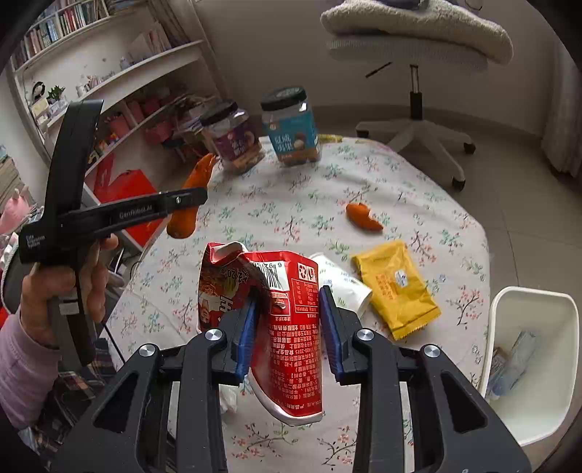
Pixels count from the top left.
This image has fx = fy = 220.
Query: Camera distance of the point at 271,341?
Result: 9.7 cm.
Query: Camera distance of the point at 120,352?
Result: 28.5 cm.
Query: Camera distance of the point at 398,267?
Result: 25.7 cm.
